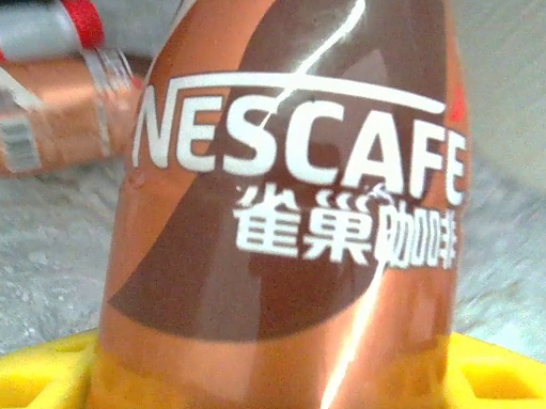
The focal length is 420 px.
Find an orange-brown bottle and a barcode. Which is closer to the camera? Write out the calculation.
Orange-brown bottle: pixel (280, 296), depth ≈ 5.4 cm
Barcode: pixel (16, 137), depth ≈ 19.0 cm
Depths: 5.4 < 19.0
Closer to the camera: orange-brown bottle
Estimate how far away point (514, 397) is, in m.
0.06
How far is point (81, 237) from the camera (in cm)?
23.8
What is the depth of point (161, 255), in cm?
6.0
